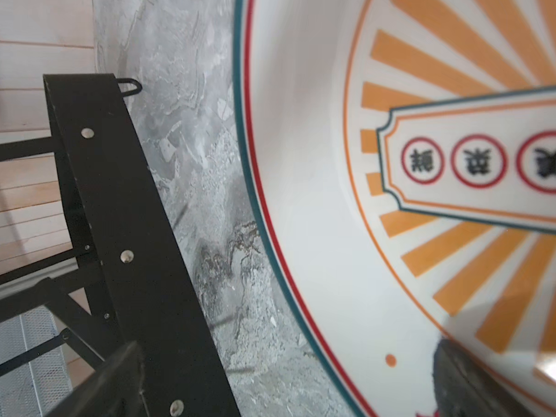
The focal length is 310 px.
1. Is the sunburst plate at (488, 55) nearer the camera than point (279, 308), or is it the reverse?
the sunburst plate at (488, 55)
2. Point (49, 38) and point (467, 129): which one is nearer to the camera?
point (467, 129)
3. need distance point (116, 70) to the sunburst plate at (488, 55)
~35.5cm
